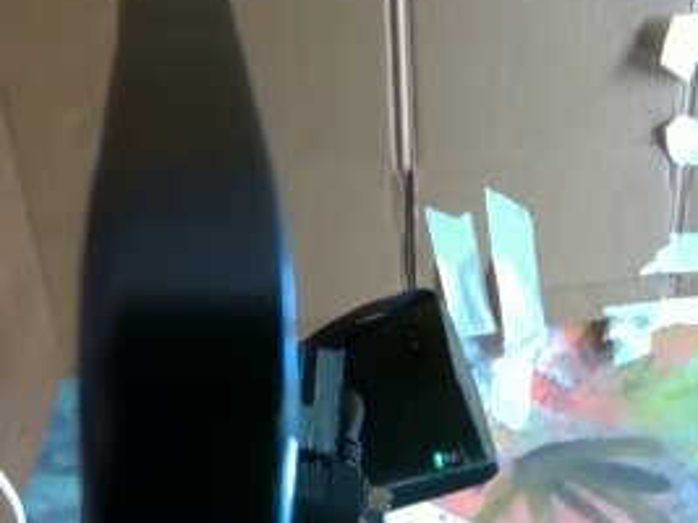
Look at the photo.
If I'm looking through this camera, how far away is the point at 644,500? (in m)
1.264 metres

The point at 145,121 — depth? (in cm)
6.8 centimetres

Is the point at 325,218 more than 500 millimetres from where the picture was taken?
Yes

